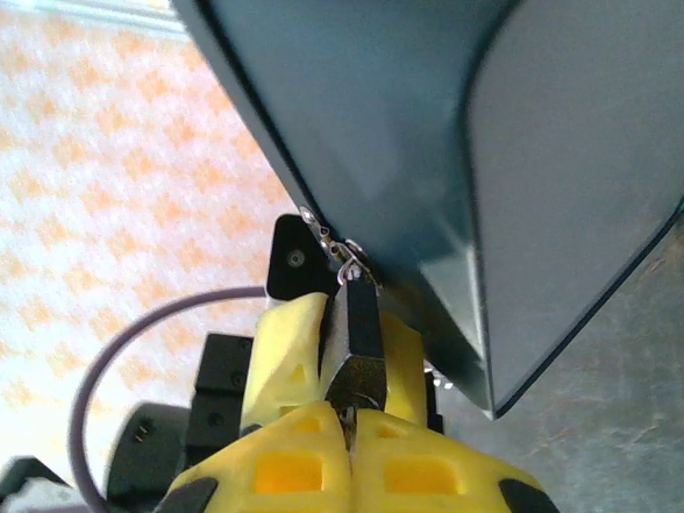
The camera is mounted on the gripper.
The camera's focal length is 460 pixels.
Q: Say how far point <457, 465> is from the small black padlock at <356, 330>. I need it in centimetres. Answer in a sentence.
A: The estimated distance from the small black padlock at <356, 330> to point <457, 465> is 3.7 cm.
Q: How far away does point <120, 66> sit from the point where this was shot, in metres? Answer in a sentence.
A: In camera coordinates, point <120, 66> has a depth of 0.823 m.
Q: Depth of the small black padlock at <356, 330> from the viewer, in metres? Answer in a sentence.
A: From the viewpoint of this photo, the small black padlock at <356, 330> is 0.097 m away.
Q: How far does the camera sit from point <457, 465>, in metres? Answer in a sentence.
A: Point <457, 465> is at a depth of 0.067 m.
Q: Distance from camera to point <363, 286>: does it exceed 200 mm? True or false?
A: false
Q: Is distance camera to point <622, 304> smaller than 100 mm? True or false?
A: false
